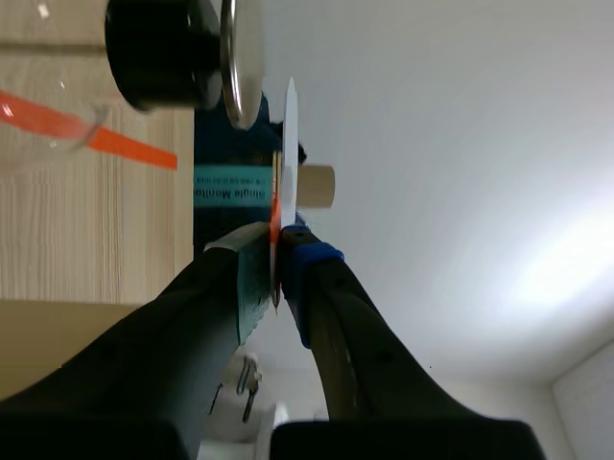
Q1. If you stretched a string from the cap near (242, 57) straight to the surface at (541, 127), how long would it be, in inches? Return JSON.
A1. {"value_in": 43.1}

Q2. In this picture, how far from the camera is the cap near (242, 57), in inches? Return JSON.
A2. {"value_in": 4.5}

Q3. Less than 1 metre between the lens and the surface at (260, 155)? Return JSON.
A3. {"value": true}

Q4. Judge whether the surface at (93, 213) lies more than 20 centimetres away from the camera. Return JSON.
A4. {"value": true}

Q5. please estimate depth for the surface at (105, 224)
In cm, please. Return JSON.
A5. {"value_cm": 30.9}

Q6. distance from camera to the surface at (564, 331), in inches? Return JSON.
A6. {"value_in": 70.4}

